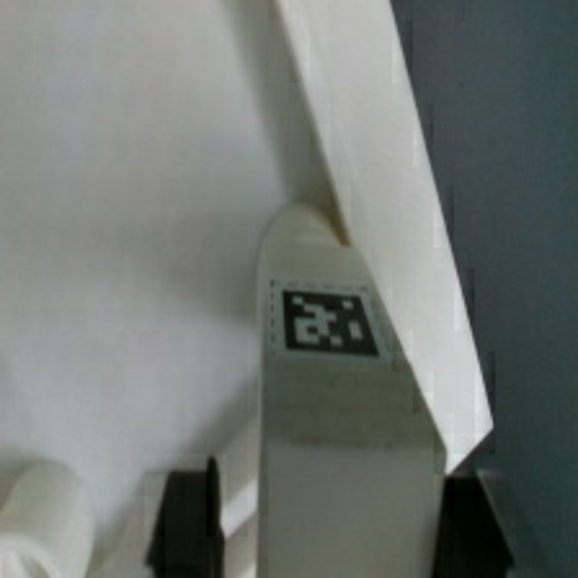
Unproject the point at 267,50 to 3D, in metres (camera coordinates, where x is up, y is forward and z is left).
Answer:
(0.044, 0.137, 0.009)

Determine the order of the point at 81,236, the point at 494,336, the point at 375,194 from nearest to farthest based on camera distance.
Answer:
the point at 375,194, the point at 81,236, the point at 494,336

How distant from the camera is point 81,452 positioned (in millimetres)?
158

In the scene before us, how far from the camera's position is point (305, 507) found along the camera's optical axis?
0.060 meters

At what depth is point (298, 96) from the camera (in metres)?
0.140

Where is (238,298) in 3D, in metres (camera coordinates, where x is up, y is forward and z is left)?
(-0.003, 0.152, 0.020)

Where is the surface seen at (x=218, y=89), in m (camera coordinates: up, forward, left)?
(0.037, 0.138, 0.025)

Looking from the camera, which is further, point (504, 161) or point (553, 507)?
point (553, 507)

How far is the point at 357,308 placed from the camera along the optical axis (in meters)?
0.098

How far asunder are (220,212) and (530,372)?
13.4cm

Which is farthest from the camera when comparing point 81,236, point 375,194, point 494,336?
point 494,336

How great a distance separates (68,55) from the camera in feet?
0.432

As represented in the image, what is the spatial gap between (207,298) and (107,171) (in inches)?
1.64

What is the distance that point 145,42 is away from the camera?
0.436ft

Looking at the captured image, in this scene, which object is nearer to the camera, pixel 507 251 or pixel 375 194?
pixel 375 194

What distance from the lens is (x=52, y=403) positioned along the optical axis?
15.4cm

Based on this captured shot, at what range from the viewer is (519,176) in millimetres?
156

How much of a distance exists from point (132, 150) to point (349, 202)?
2.94 inches

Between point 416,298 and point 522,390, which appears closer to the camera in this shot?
point 416,298

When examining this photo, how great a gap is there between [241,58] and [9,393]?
0.111 metres

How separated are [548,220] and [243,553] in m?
0.137

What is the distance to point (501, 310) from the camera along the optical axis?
0.166m
